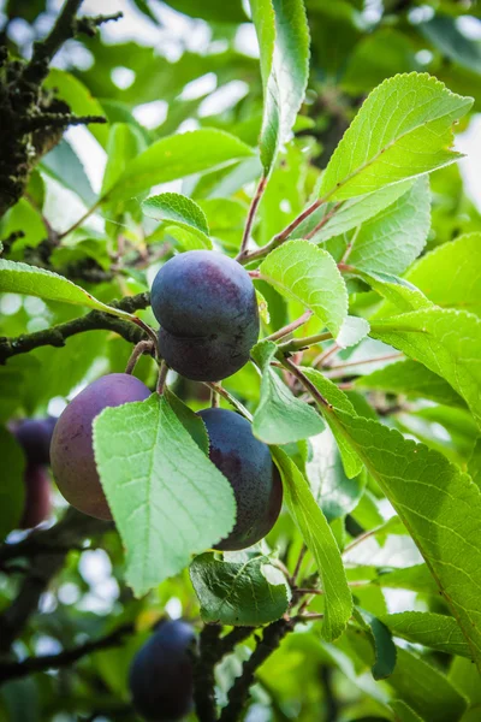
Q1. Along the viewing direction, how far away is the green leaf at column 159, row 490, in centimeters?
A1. I'd say 31.8 centimeters.

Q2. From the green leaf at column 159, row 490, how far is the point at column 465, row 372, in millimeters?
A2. Approximately 109 millimeters.

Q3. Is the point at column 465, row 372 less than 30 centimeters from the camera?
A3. Nope.

